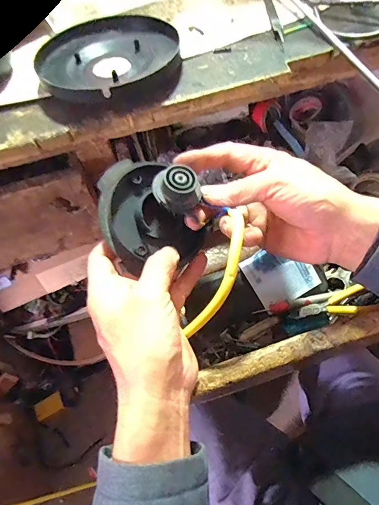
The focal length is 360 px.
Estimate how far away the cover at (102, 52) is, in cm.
36.3
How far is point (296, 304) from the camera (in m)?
0.39
